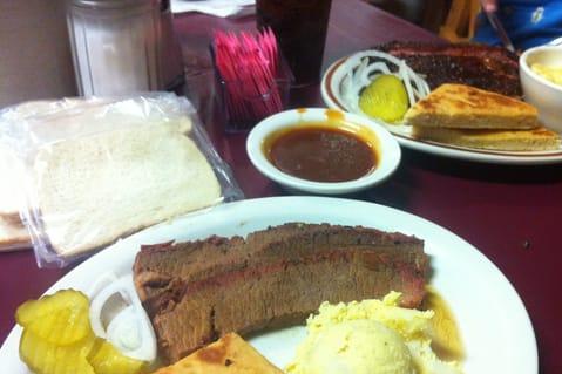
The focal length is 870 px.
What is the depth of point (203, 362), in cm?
51.5
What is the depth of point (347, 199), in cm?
63.3
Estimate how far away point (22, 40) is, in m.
0.655
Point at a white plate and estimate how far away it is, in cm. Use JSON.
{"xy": [480, 154], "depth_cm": 69.1}
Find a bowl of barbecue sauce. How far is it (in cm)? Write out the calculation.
Position in the image: (323, 150)
Edges: (246, 144), (400, 157)
Size in pixels = √((400 - 246)² + (157 - 144)²) = 155 px
Physical size ≈ 12.0 cm
Distance = focal length × physical size / size in pixels = 870 × 12.0 / 155 = 67.4 cm
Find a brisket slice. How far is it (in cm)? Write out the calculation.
Position in the image: (252, 251)
Edges: (135, 272), (419, 239)
Size in pixels = √((419 - 135)² + (272 - 239)²) = 286 px
Physical size ≈ 19.2 cm
Distance = focal length × physical size / size in pixels = 870 × 19.2 / 286 = 58.4 cm
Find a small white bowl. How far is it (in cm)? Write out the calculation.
Position in the image: (331, 120)
Edges: (246, 142), (400, 156)
Size in pixels = √((400 - 246)² + (156 - 142)²) = 155 px
Physical size ≈ 11.9 cm
Distance = focal length × physical size / size in pixels = 870 × 11.9 / 155 = 66.8 cm
